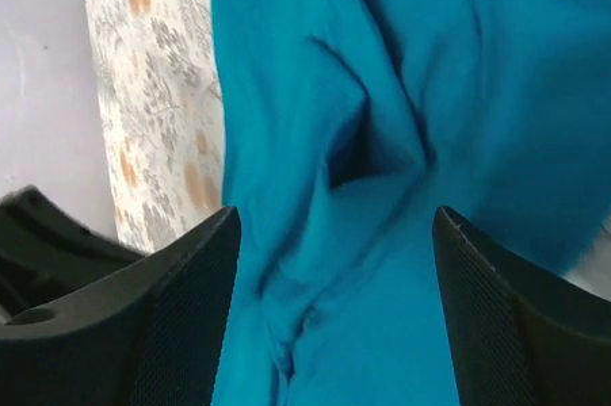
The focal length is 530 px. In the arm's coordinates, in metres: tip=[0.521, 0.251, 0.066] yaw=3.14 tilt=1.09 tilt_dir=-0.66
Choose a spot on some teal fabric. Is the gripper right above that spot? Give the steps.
Teal fabric: pixel (473, 39)
Going straight down, the gripper lands at: (436, 188)
Offset right in the image ≈ 0.011 m
Offset up in the image ≈ 0.048 m
Image right, in the arm's axes = (cos(yaw), sin(yaw)) = (cos(3.14), sin(3.14)) = (-1.000, 0.002)
Image up, in the arm's axes = (-sin(yaw), cos(yaw)) = (-0.002, -1.000)
Move = offset right × image right + offset up × image up = 0.011 × (-1.000, 0.002) + 0.048 × (-0.002, -1.000) = (-0.011, -0.048) m
Target = tip + move = (0.521, 0.251) + (-0.011, -0.048) = (0.510, 0.203) m
Distance to move = √((-0.011)² + (-0.048)²) = 0.049 m
Lined up (within 0.02 m)? 0.049 ≥ 0.02, so no
